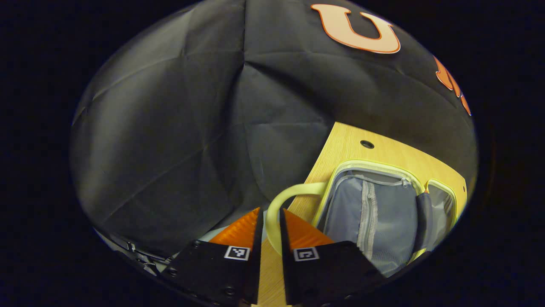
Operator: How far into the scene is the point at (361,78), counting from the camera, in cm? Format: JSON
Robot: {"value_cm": 33.6}
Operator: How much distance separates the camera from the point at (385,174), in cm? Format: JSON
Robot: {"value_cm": 19.3}
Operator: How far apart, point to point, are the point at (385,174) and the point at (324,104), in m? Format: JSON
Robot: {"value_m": 0.427}
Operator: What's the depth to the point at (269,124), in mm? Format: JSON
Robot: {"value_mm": 595}
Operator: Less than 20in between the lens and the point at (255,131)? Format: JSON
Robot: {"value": false}
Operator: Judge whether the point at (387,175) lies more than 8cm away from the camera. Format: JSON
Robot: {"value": true}
